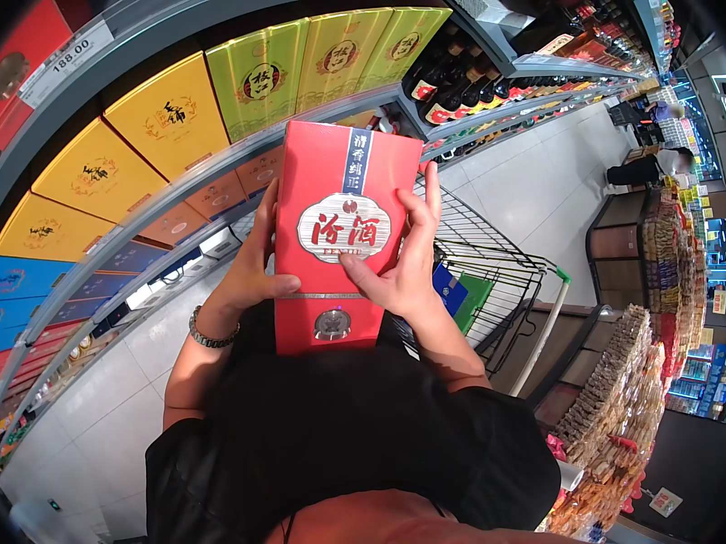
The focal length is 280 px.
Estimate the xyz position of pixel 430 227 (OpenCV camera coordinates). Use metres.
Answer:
(0.066, -0.044, 0.266)

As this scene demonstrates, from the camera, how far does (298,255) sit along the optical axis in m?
0.275

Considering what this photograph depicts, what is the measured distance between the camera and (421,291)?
301mm

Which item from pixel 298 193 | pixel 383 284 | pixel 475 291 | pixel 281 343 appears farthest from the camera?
pixel 475 291

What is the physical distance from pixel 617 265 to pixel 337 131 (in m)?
2.309

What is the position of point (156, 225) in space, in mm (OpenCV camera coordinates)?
(-485, -112, 521)

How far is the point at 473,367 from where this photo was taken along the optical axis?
389 mm

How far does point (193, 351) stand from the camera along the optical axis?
0.988 feet

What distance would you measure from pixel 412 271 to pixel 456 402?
149mm

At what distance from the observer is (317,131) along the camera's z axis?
0.222 metres

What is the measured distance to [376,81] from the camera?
0.492m

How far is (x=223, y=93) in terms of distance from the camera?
0.964 feet

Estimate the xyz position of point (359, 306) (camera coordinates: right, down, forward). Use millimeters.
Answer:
(-4, 40, 330)

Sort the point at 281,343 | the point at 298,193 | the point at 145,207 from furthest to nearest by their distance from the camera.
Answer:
the point at 145,207
the point at 281,343
the point at 298,193

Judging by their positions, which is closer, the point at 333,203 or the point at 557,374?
the point at 333,203

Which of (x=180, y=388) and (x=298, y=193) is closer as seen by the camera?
(x=298, y=193)

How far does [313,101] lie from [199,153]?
0.235 meters

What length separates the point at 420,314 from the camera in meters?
0.317

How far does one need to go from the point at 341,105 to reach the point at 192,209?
17.60 inches

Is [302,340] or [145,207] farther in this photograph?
[145,207]

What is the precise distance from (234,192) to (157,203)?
268 mm

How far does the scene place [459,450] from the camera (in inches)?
7.84

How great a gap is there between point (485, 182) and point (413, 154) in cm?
174.6
